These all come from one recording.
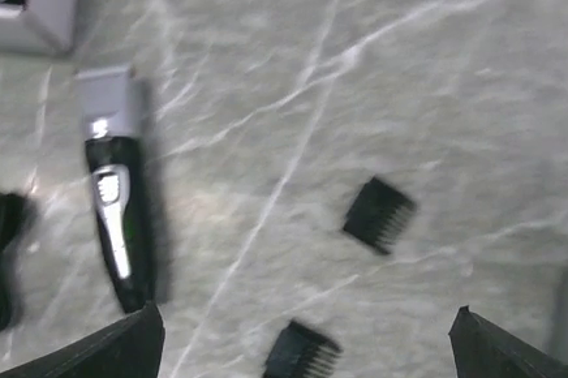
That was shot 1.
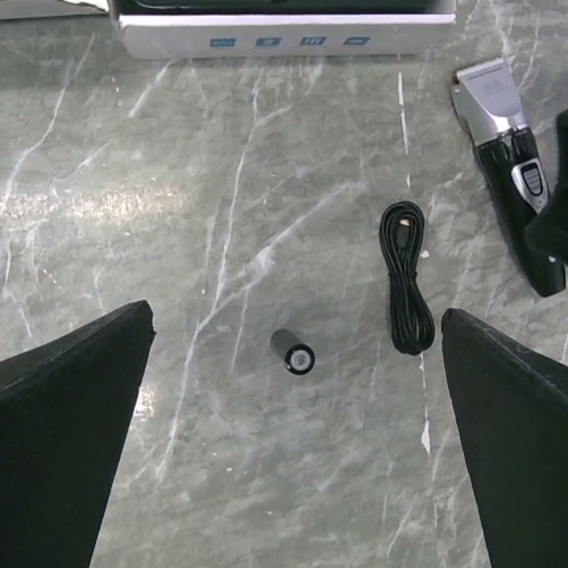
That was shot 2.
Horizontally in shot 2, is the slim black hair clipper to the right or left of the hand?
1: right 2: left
1
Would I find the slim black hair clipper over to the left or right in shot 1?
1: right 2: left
2
